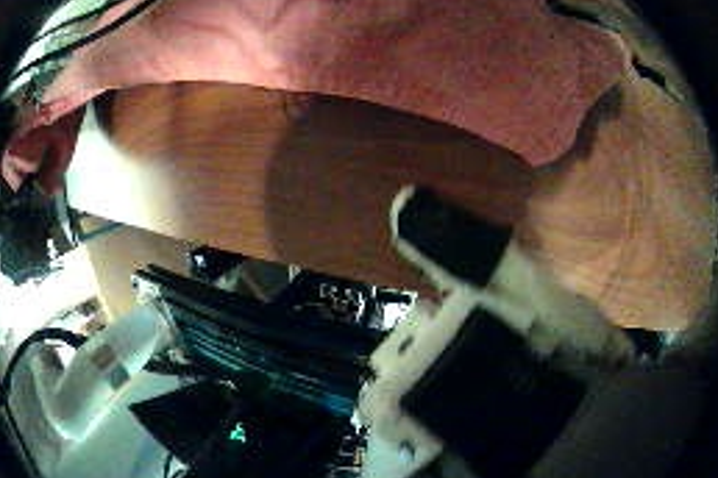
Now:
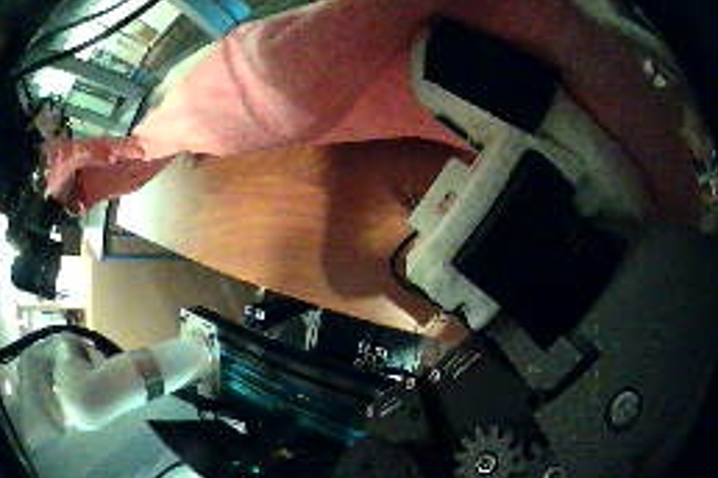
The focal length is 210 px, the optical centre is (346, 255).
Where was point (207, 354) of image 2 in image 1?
[161, 320]
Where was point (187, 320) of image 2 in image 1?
[138, 285]
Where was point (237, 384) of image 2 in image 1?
[203, 348]
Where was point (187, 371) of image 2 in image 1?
[146, 345]
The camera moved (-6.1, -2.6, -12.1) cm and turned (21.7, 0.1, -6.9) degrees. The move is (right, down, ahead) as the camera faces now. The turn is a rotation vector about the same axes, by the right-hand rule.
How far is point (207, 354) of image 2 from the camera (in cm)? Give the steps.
In image 1: (161, 320)
Lens distortion: too large to triangulate
Depth ≈ 35.4 cm
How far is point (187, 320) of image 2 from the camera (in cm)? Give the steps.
In image 1: (138, 285)
Lens distortion: too large to triangulate
Depth ≈ 38.2 cm
